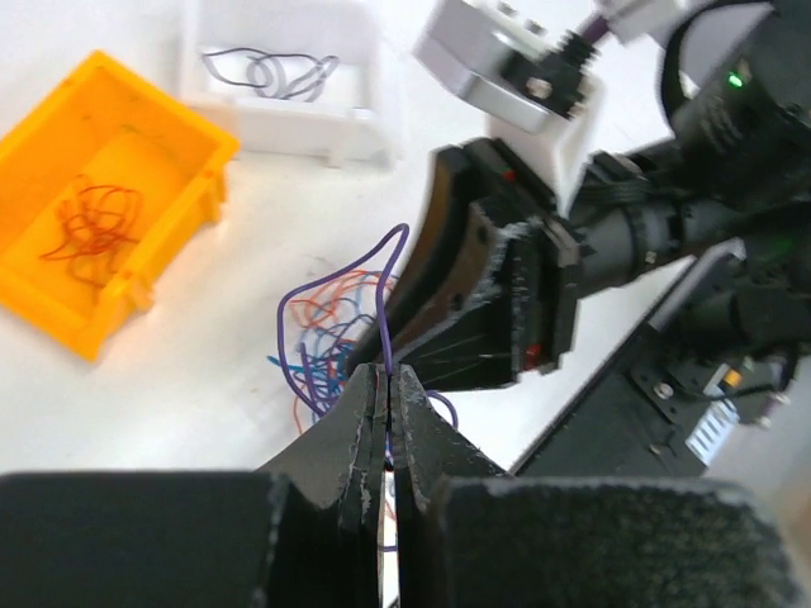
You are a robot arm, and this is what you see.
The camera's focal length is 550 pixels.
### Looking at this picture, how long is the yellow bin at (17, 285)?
Approx. 0.180 m.

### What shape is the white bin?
It is a rectangular box with an open top.

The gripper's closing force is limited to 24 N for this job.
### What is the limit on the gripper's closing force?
24 N

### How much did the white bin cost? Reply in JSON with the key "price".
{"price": "can't tell from the photo"}

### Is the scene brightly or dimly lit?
Brightly lit

